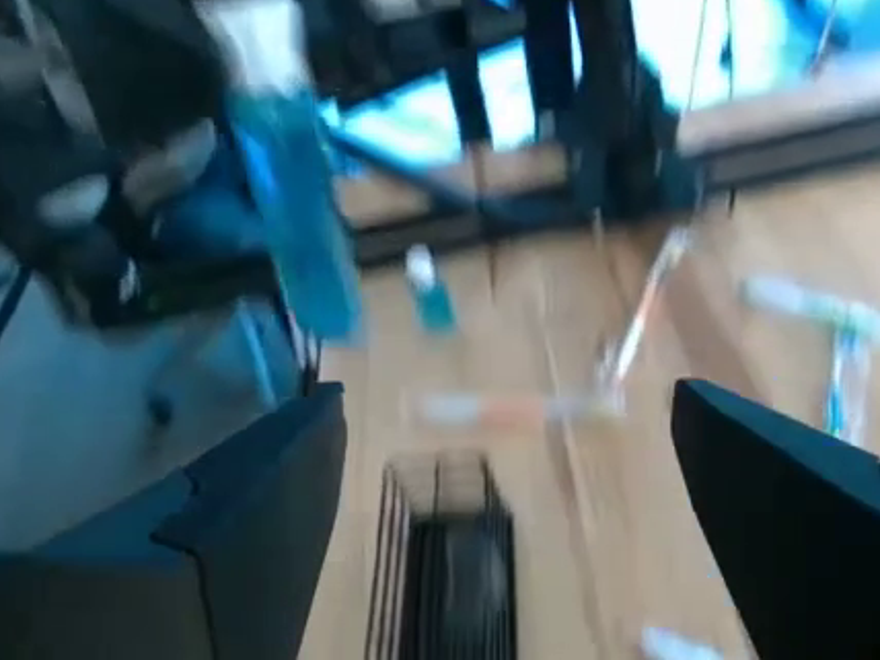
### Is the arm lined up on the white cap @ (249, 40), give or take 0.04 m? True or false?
False

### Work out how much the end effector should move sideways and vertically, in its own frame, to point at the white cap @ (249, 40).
0.062 m to the left, then 0.056 m up

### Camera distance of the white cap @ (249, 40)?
0.162 m

